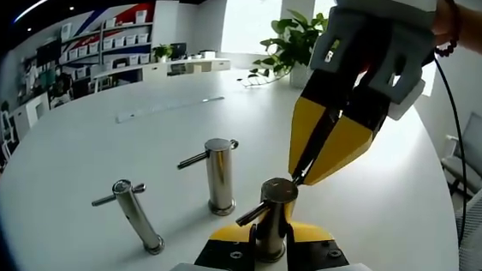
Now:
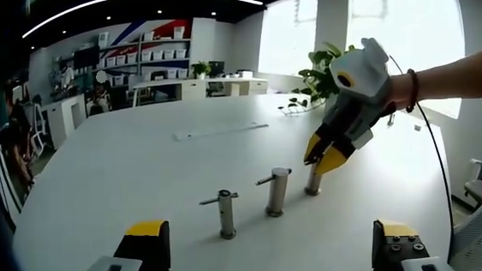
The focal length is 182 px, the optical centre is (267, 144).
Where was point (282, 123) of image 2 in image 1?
[240, 95]
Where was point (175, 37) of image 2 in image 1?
[137, 21]
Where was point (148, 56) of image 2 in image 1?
[110, 43]
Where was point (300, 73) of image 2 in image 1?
[262, 43]
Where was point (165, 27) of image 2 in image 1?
[127, 13]
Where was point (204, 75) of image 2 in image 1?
[165, 57]
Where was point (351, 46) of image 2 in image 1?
[319, 15]
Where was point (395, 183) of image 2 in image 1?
[381, 157]
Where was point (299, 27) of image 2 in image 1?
[264, 5]
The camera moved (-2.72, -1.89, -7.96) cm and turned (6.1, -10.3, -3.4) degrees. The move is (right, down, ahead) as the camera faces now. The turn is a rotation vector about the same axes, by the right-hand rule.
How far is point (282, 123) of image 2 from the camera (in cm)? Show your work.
Match in image 1: (240, 95)
Lens distortion: small
With the camera's turn undone = (240, 95) rotated by (-6.1, 10.3, 3.4) degrees = (275, 115)
Disparity in y = 115 - 123 = -8 px, too small to triangulate
Depth ≈ 63.0 cm
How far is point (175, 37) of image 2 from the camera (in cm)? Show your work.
Match in image 1: (137, 21)
Lens distortion: too large to triangulate
Depth ≈ 377.4 cm
